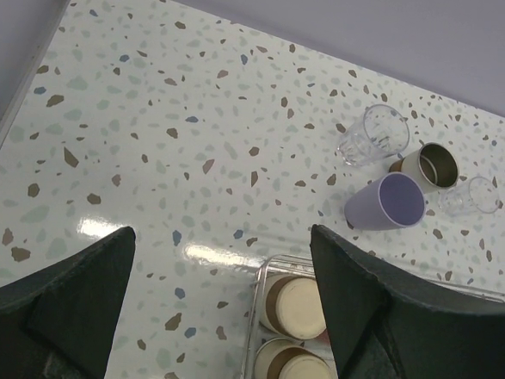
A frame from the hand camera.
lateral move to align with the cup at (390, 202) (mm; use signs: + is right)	+236
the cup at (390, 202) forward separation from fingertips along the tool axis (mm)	226
